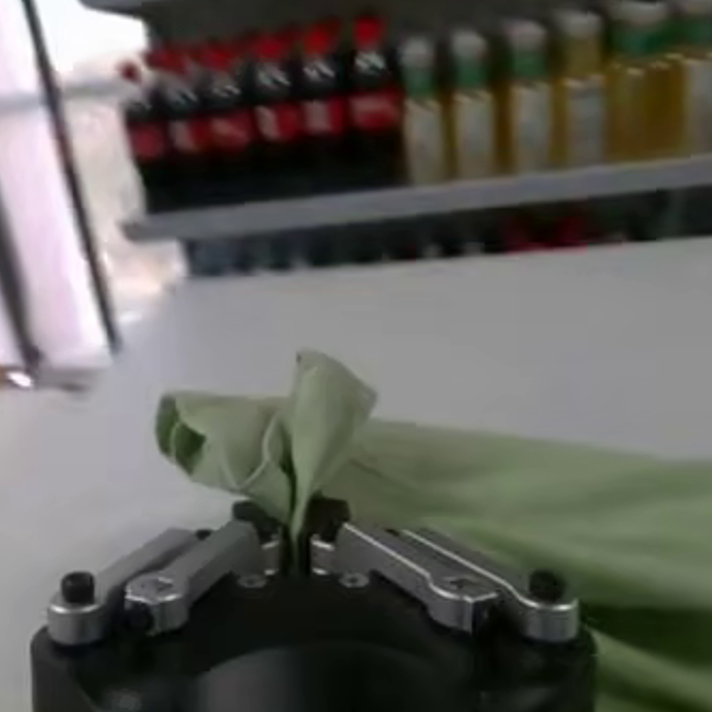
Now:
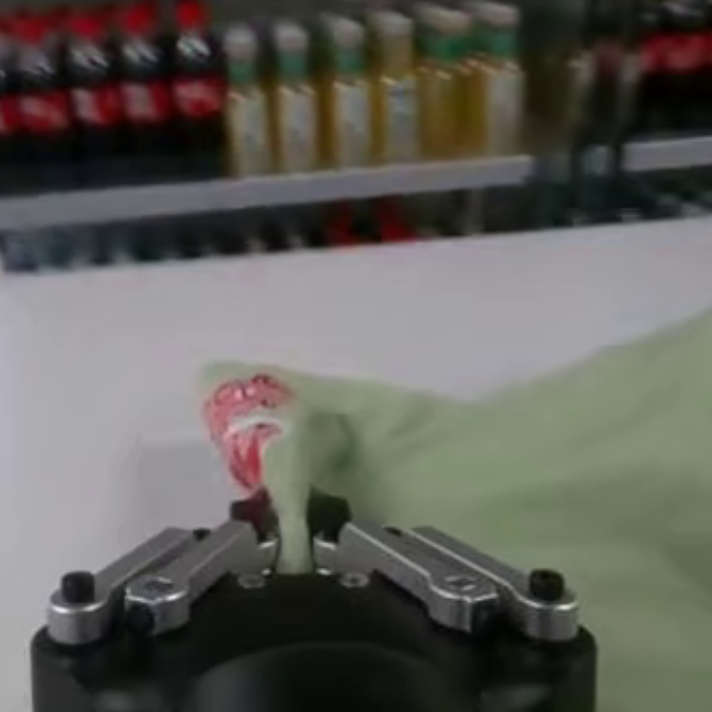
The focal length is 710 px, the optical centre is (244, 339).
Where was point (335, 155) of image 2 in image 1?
[514, 160]
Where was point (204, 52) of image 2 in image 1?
[380, 65]
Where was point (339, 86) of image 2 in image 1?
[519, 90]
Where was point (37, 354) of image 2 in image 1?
[214, 349]
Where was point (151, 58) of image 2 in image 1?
[329, 75]
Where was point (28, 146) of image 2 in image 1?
[216, 163]
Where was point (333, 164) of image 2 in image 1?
[512, 169]
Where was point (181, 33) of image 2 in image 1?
[358, 48]
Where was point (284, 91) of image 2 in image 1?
[460, 98]
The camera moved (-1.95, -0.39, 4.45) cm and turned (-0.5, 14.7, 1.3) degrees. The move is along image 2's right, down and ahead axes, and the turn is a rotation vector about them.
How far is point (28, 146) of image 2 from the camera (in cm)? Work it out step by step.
Match in image 1: (216, 163)
Lens distortion: small
Corrected for the turn = (216, 163) rotated by (0.5, -14.7, -1.3) degrees = (23, 151)
Shift in x = 23 − 28 = -5 px, too small to triangulate
Depth by eye ≈ 101.1 cm
